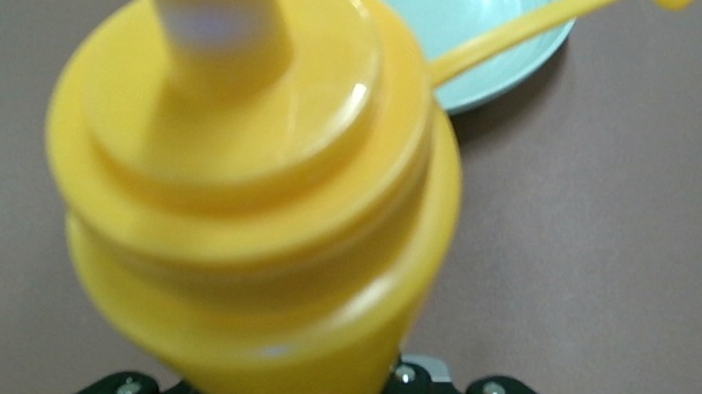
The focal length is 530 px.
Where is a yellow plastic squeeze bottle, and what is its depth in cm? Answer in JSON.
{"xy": [255, 152], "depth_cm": 5.5}
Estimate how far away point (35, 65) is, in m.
0.337
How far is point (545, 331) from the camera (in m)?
0.207
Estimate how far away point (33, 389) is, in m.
0.222
